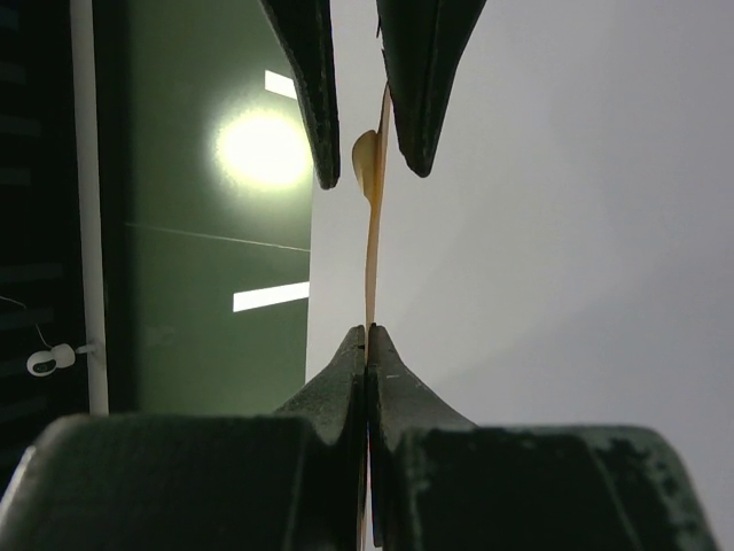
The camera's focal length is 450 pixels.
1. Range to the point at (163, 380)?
1333mm.
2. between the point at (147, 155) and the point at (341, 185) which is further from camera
The point at (147, 155).
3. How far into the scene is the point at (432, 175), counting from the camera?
737mm.
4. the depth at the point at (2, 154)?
1150mm.
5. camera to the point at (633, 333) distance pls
609mm.
